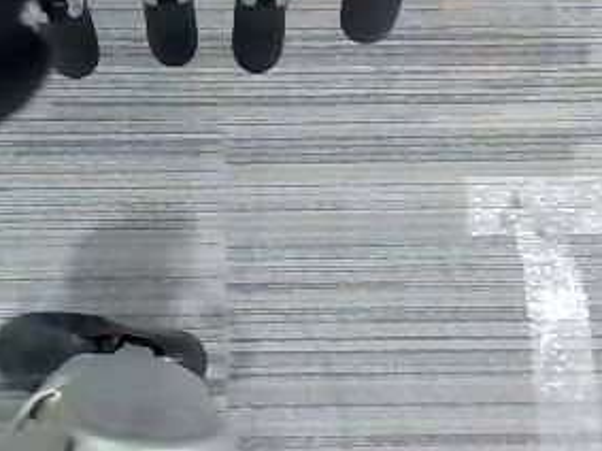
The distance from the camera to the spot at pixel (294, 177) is 612 mm.
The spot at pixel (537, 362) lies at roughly 649 mm from the camera.
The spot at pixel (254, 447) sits 583 mm from the camera.
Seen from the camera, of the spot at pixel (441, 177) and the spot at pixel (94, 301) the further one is the spot at pixel (441, 177).
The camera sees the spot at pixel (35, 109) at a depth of 549 mm.
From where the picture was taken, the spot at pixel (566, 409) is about 650 mm away.
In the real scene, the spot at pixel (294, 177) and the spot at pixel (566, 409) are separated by 304 mm, point to point.
